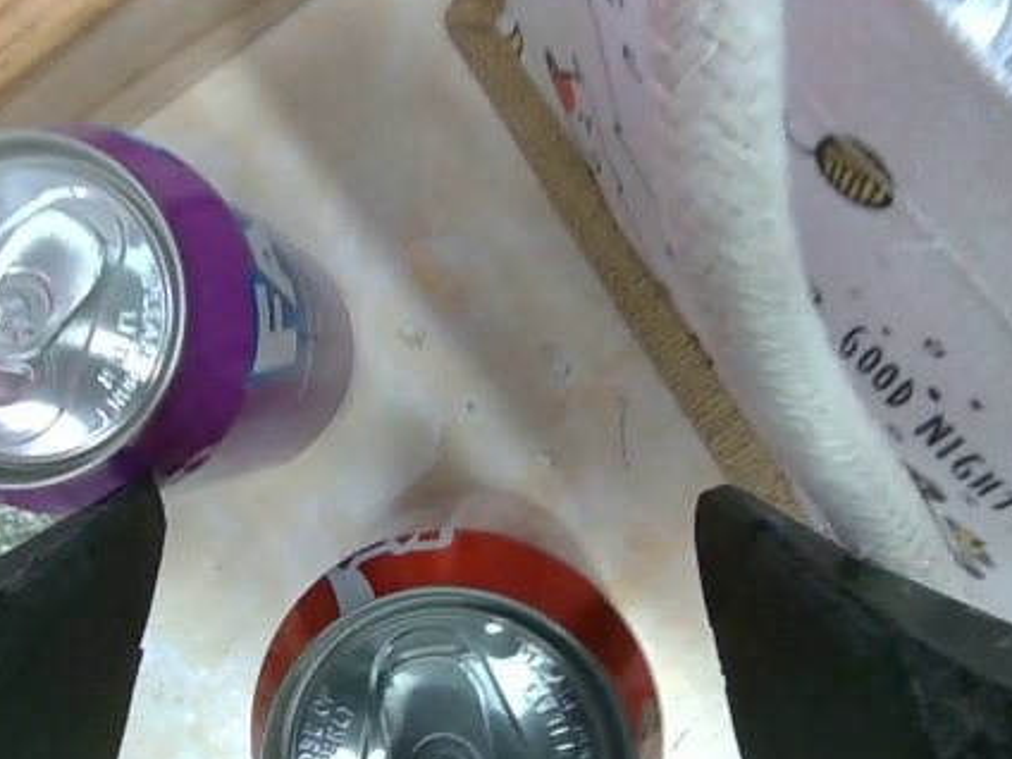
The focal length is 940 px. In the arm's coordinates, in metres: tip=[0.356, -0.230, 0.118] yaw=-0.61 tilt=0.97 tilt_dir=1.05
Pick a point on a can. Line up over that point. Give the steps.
Can: pixel (75, 328)
Going straight down, the gripper lands at: (431, 510)
Offset right in the image ≈ -0.050 m
Offset up in the image ≈ 0.027 m
Image right, in the arm's axes = (cos(yaw), sin(yaw)) = (cos(-0.61), sin(-0.61)) = (0.820, -0.573)
Image up, in the arm's axes = (-sin(yaw), cos(yaw)) = (0.573, 0.820)
Move = offset right * image right + offset up * image up = -0.050 * (0.820, -0.573) + 0.027 * (0.573, 0.820) = (-0.026, 0.051) m
New position = tip + move = (0.356, -0.230) + (-0.026, 0.051) = (0.330, -0.179) m
Length of the move = sqrt((-0.026)^2 + 0.051^2) = 0.057 m
Lined up before moving (within 0.02 m)? 0.057 >= 0.02, so no
